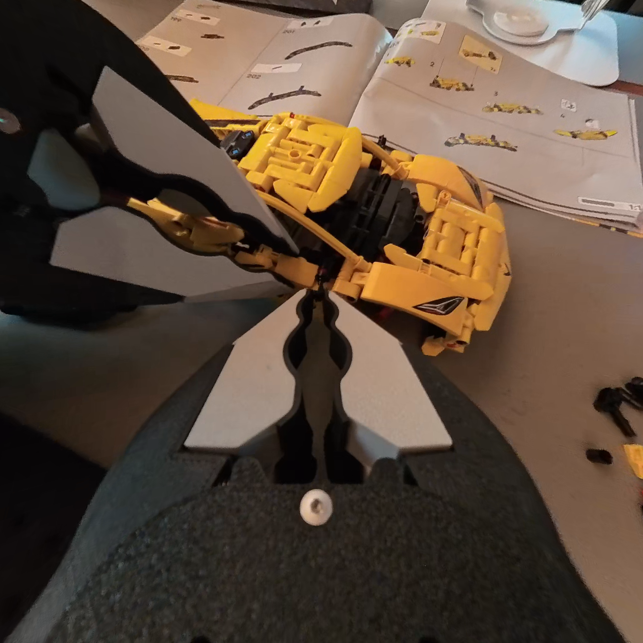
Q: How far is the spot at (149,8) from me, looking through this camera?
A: about 33.5 centimetres
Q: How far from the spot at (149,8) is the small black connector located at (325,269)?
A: about 45.7 centimetres
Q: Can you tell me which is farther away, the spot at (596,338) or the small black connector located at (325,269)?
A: the spot at (596,338)
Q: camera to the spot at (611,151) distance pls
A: about 25.2 centimetres
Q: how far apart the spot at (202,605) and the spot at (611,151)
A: about 41.0 centimetres
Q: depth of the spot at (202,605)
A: about 3.9 centimetres
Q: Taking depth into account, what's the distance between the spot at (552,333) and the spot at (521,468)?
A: about 17.1 centimetres
